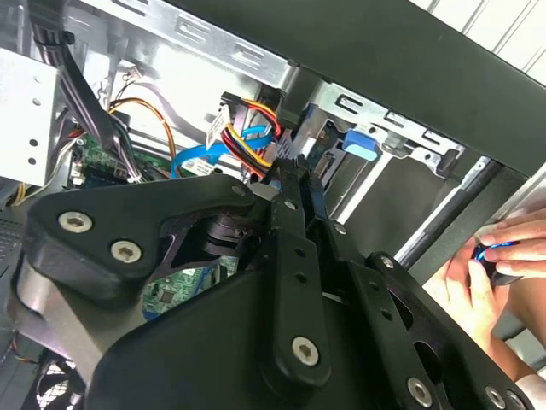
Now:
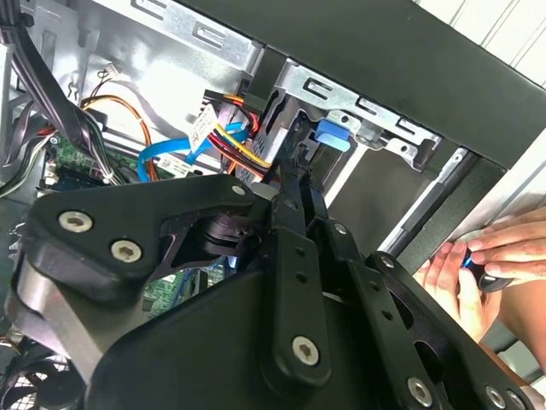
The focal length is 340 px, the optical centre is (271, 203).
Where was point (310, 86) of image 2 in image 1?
[341, 102]
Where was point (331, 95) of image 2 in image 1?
[361, 110]
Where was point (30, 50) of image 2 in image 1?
[71, 67]
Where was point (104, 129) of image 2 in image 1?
[128, 130]
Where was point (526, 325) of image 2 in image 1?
[535, 314]
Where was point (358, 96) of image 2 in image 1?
[387, 110]
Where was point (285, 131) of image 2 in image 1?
[313, 140]
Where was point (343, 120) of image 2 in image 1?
[370, 130]
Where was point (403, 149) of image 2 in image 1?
[427, 157]
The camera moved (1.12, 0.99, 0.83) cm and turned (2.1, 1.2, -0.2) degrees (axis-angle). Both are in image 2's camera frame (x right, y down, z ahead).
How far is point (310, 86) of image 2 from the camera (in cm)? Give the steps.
Match in image 1: (341, 102)
Lens distortion: small
Without the rotation = (341, 102) rotated by (-2.1, -1.2, 0.2) degrees = (333, 116)
Disparity in y = 116 - 86 = 30 px
Pixels from centre = 116 - 203 = -87 px
Depth = (focal length · move down - pixels from centre · move ahead) / disparity = (340 · 0.99 - (-87) · 0.83) / 30 = (336.6 - (-72.21)) / 30 = 408.81 / 30 = 13.6 cm
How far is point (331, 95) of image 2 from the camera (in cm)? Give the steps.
Match in image 1: (361, 110)
Lens distortion: small
Without the rotation = (361, 110) rotated by (-2.1, -1.2, 0.2) degrees = (353, 124)
Disparity in y = 124 - 95 = 29 px
Pixels from centre = 124 - 203 = -79 px
Depth = (focal length · move down - pixels from centre · move ahead) / disparity = (340 · 0.99 - (-79) · 0.83) / 29 = (336.6 - (-65.57)) / 29 = 402.17 / 29 = 13.9 cm
